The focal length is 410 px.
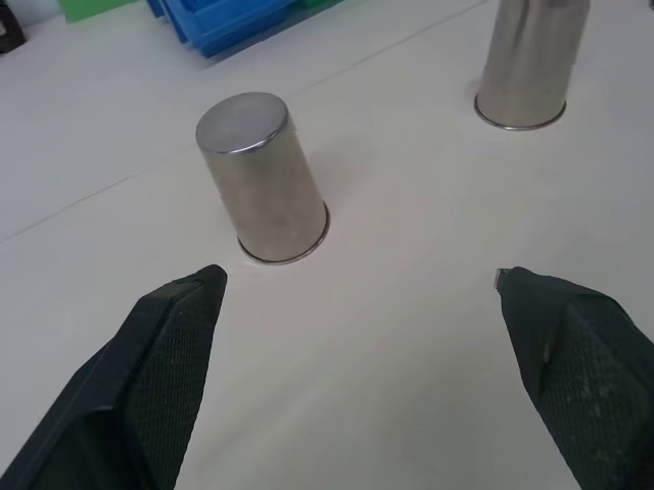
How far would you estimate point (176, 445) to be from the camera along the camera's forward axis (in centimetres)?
7.0

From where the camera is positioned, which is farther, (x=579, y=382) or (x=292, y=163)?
(x=292, y=163)

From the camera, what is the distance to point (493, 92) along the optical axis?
277mm

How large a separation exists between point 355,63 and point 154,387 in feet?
1.191

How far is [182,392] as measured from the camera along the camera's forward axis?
0.073 metres

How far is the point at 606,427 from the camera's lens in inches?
2.44

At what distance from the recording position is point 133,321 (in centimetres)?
7.0

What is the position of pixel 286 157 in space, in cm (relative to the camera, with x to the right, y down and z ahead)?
(-2.2, -4.7, 21.6)

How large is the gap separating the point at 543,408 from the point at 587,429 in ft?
0.043

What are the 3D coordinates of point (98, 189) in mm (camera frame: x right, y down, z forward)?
(-191, -48, 336)

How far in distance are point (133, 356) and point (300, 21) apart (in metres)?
0.444

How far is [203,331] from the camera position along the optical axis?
86mm

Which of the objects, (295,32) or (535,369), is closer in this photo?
(535,369)

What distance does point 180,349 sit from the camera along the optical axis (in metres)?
0.073

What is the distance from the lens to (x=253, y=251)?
258 mm

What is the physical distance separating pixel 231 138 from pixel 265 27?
0.279 meters

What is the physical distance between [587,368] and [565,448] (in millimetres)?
18

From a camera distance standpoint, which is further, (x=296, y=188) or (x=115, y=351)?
(x=296, y=188)

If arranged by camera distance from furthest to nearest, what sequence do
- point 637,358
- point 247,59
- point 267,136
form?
point 247,59
point 267,136
point 637,358

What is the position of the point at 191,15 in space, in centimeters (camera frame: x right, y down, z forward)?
(-12.8, -21.9, 37.8)

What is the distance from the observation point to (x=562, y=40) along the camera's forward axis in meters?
0.233

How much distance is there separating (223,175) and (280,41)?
269 mm

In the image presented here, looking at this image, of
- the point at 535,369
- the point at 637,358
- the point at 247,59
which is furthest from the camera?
the point at 247,59
